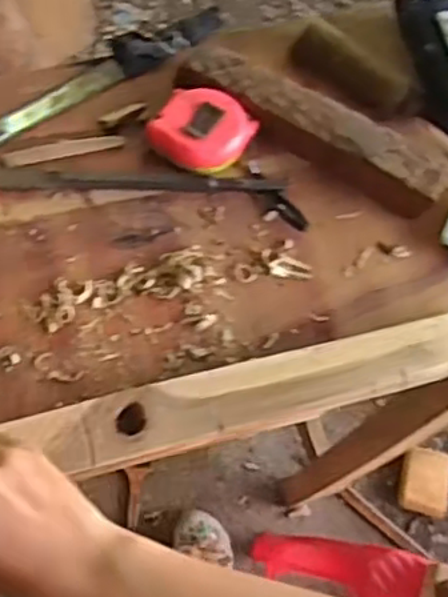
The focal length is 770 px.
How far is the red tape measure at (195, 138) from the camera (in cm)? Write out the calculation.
Edges: (165, 102), (240, 159)
Physical size ≈ 7.2 cm
Size in pixels = √((240 − 165)² + (159 − 102)²) = 94 px
Distance from the camera = focal length × physical size ÷ size in pixels = 770 × 7.2 ÷ 94 = 59.0 cm
